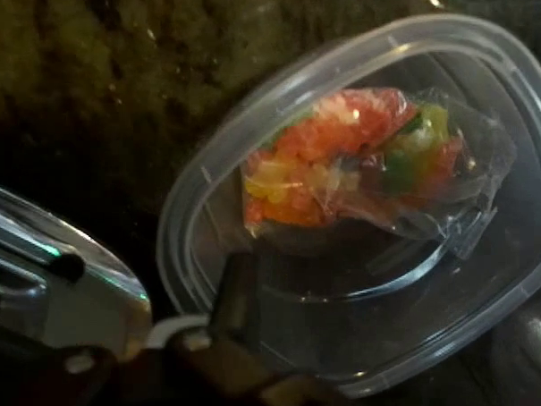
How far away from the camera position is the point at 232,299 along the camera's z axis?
0.132m

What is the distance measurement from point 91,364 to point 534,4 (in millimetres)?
297

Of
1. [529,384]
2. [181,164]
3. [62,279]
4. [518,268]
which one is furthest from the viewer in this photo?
[529,384]

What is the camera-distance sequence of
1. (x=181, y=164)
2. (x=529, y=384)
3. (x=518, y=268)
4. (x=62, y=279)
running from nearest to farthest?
1. (x=62, y=279)
2. (x=518, y=268)
3. (x=181, y=164)
4. (x=529, y=384)

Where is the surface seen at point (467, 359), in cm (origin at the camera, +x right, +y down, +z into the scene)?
(13.9, 11.1, 45.6)

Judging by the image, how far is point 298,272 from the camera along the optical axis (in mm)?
344

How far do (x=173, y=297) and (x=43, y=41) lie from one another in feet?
0.394

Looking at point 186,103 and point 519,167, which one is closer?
point 519,167

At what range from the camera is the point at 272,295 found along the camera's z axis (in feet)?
1.092

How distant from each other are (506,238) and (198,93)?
159 millimetres

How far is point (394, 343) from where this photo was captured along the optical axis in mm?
314

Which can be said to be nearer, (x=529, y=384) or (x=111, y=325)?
(x=111, y=325)

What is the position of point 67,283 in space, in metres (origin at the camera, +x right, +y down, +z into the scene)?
(-0.082, 0.033, 0.271)

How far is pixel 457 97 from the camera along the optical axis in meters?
0.282

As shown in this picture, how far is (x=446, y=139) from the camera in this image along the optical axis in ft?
1.012

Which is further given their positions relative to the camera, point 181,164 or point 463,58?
point 181,164

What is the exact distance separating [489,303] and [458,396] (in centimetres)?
20.1

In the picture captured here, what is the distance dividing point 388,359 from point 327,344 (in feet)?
0.106

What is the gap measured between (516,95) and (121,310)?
0.182 m

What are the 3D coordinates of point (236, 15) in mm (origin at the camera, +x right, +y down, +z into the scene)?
(-15, -82, 290)

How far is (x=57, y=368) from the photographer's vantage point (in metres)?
0.107

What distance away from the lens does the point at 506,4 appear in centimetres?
32.0

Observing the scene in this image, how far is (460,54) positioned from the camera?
235 mm
